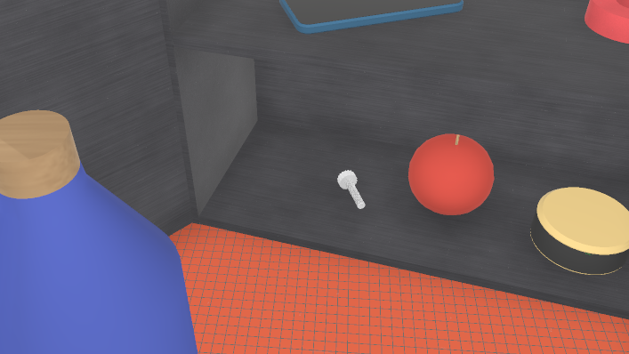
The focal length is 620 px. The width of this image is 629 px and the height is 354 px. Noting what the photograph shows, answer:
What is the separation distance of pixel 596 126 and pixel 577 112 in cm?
2.4

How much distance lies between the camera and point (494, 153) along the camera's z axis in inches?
26.46

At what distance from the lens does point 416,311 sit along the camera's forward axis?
53.7 centimetres

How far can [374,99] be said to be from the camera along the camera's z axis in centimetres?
67.0

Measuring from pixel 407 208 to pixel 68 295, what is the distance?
0.440 m

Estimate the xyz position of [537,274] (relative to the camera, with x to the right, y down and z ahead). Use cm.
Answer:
(19.7, 8.6, 55.8)

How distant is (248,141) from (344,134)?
0.362 feet

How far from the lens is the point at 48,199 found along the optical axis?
0.209 meters

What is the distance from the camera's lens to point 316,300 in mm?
545

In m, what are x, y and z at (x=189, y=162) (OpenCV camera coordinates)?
(-0.115, -0.013, 0.562)

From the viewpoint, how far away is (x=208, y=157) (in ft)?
1.979

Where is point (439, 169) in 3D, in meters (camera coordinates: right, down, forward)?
(0.113, -0.007, 0.569)

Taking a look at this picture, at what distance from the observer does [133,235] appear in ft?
0.789

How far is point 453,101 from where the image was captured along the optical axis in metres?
0.646

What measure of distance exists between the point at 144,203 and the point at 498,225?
0.335 metres

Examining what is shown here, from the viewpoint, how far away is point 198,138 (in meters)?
0.570
